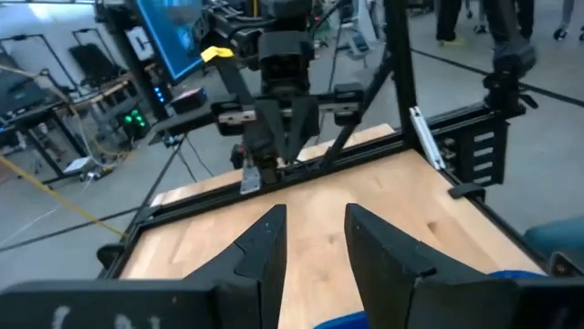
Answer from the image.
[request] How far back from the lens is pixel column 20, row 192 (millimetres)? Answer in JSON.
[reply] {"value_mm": 4326}
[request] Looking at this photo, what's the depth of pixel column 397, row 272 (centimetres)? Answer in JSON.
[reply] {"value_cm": 7.0}
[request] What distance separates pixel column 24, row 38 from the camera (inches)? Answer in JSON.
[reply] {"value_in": 160.8}
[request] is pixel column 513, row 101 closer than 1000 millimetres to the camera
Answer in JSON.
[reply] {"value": true}
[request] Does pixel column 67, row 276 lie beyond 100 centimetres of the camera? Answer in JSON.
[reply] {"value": true}
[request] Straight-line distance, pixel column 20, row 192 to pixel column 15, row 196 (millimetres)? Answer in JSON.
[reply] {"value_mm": 100}
